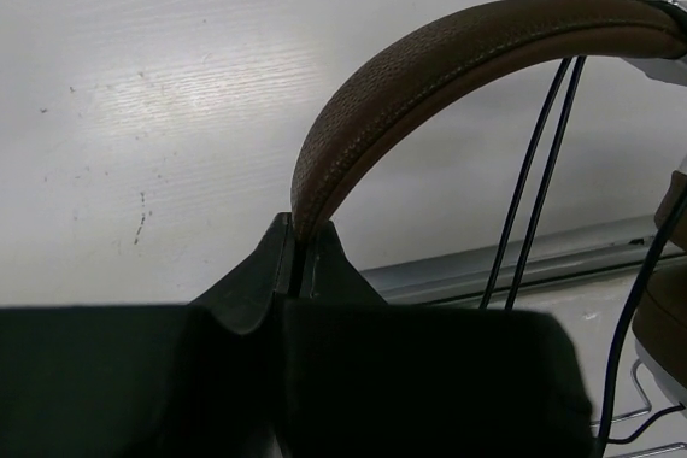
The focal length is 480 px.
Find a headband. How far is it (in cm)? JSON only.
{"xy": [459, 48], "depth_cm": 10.8}
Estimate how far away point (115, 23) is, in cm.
33.0
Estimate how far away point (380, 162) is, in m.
0.35
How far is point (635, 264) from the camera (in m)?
0.37
